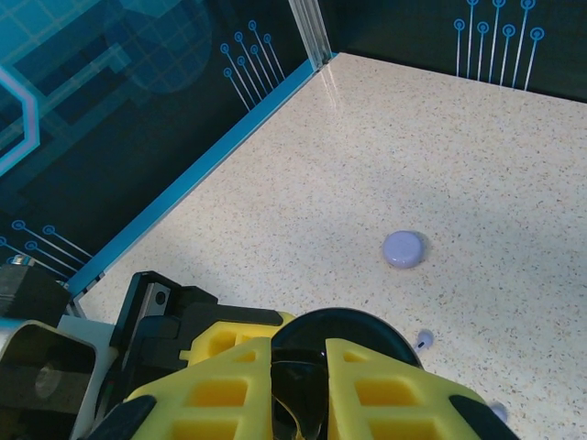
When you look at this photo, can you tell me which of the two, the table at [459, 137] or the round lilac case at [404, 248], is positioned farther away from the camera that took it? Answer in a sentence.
In this photo, of the table at [459, 137] and the round lilac case at [404, 248], the more distant one is the table.
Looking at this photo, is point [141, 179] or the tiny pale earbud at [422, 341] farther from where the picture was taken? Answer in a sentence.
In this photo, of point [141, 179] and the tiny pale earbud at [422, 341], the more distant one is point [141, 179].
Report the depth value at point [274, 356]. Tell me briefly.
Point [274, 356] appears at a camera distance of 8.7 cm.
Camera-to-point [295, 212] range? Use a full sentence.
The distance from the camera to point [295, 212] comes out to 55.6 cm.
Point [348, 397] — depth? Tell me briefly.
Along the camera's viewing axis, point [348, 397] is 6.3 cm out.
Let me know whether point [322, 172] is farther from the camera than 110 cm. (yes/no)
no
